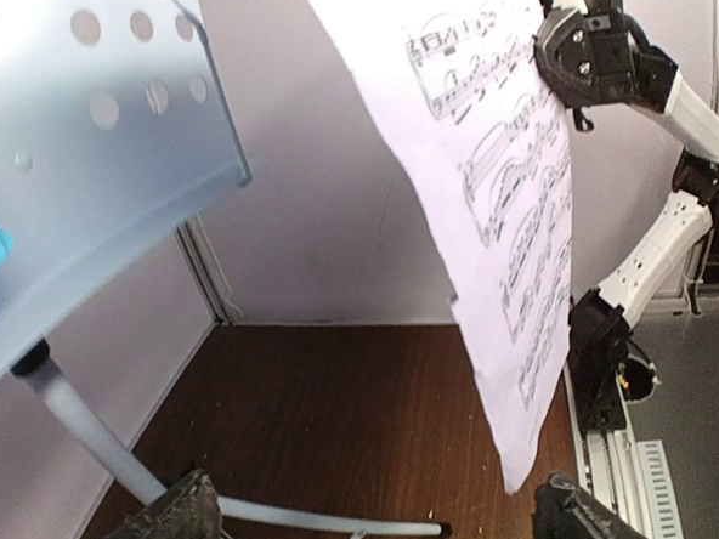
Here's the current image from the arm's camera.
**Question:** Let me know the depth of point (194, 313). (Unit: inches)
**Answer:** 33.9 inches or so.

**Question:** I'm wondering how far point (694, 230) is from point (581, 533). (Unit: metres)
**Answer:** Around 0.527 metres, point to point.

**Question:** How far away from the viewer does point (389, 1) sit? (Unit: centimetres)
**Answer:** Its depth is about 9.1 centimetres.

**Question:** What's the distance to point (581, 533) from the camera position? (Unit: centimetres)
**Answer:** Point (581, 533) sits about 6.4 centimetres away.

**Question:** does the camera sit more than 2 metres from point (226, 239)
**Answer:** no

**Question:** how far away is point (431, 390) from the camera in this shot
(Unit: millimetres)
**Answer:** It's about 605 millimetres away.

